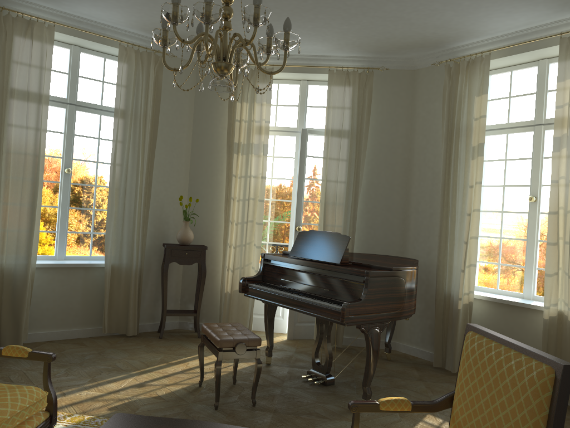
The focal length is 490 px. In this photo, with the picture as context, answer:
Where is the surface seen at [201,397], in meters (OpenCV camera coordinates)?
(-0.69, 1.53, 4.12)

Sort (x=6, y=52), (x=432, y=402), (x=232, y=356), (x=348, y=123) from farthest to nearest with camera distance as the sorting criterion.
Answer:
(x=348, y=123) > (x=6, y=52) > (x=232, y=356) > (x=432, y=402)

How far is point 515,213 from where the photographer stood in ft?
17.6

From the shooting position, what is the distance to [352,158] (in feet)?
19.8

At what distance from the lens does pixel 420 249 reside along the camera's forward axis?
234 inches

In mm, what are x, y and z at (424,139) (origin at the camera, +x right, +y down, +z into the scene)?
(1691, -908, 5985)

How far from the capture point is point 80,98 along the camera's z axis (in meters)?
5.91

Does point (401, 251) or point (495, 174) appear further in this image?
point (401, 251)

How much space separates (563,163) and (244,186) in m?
3.50

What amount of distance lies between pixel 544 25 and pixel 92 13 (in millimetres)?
4666

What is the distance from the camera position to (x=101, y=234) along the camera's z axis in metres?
6.11

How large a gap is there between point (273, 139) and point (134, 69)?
1.96 meters

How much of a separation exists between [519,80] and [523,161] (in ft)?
2.98

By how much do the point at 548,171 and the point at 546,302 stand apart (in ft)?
4.64

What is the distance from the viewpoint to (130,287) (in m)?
5.81

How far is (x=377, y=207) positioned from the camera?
618 centimetres

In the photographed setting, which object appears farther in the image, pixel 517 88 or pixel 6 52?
pixel 517 88

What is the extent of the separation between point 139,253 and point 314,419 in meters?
3.10

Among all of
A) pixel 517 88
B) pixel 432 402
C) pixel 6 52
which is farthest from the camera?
pixel 517 88

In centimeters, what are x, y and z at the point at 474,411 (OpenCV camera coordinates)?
(81, 85, 212)

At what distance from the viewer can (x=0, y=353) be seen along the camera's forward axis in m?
2.74

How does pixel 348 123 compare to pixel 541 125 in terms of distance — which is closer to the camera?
pixel 541 125

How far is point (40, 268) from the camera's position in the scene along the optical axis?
17.7 feet
